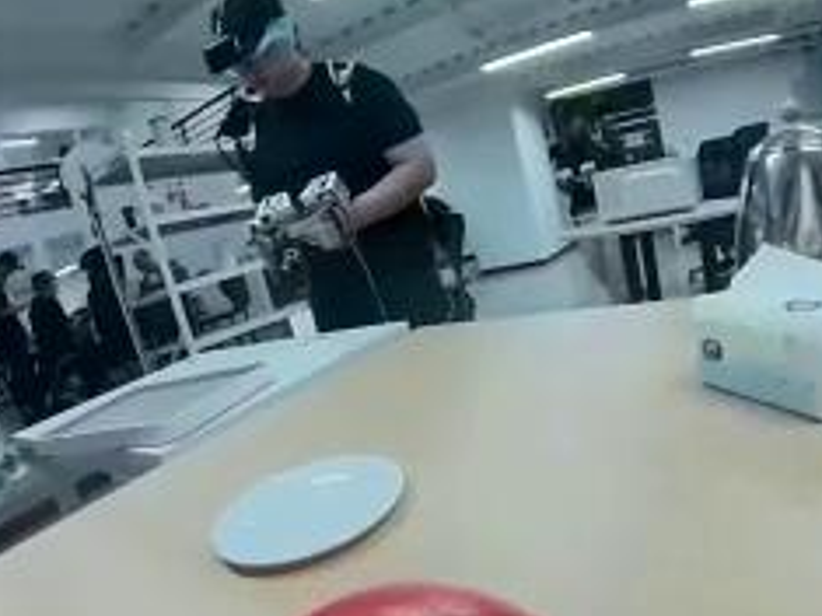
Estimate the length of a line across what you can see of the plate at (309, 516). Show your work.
True size ≈ 15.3 cm
Edge pixels: (210, 545), (403, 481)
Size in pixels = sqrt((403 - 210)^2 + (545 - 481)^2) = 203 px
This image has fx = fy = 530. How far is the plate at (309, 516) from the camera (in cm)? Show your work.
Depth = focal length * true size / size in pixels = 530 * 15.3 / 203 = 39.9 cm
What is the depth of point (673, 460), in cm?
33.8
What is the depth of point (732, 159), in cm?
330.6
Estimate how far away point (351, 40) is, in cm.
418.5
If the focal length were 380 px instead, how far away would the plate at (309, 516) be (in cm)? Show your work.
Depth = focal length * true size / size in pixels = 380 * 15.3 / 203 = 28.6 cm
